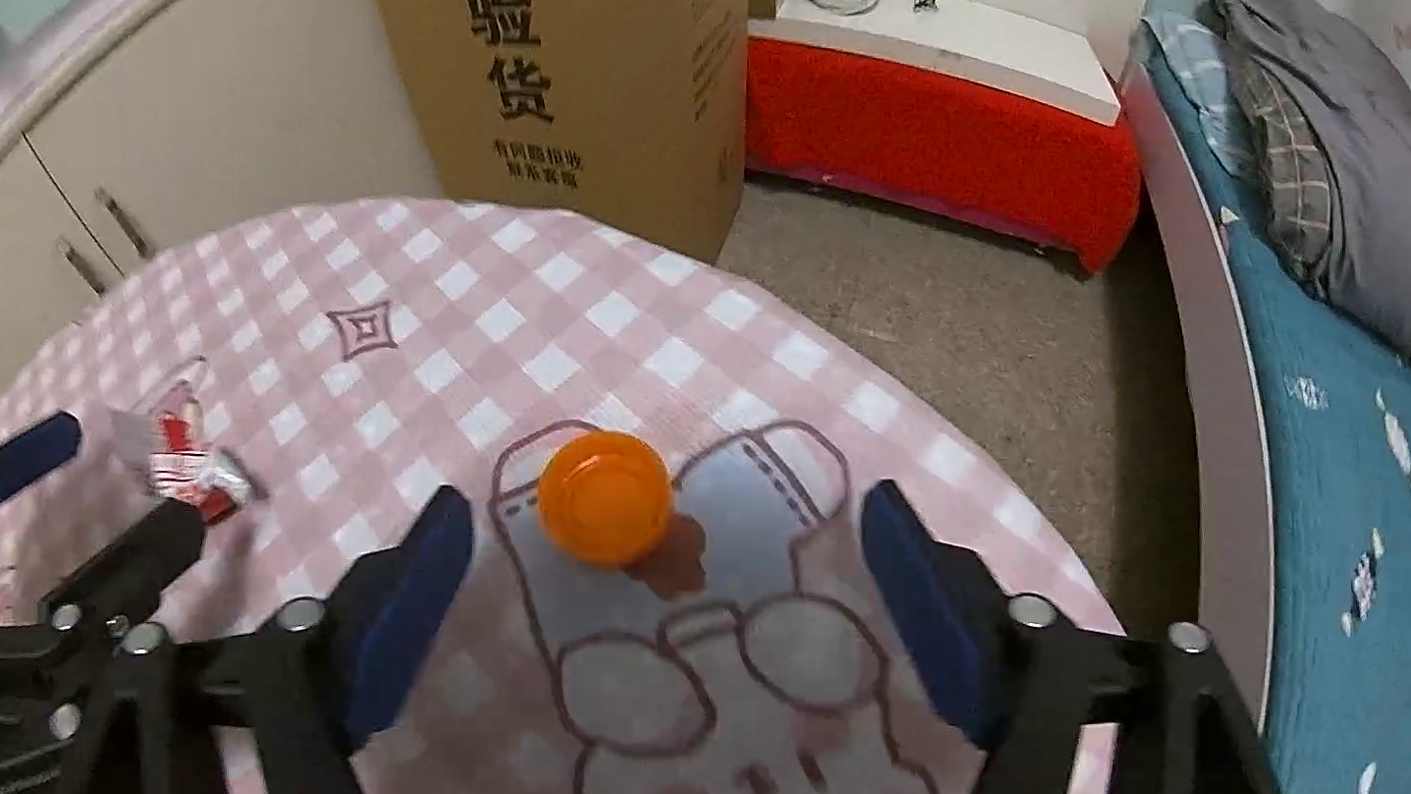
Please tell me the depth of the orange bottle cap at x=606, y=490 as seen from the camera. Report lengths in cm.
13.1 centimetres
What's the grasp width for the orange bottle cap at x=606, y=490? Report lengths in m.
0.030 metres
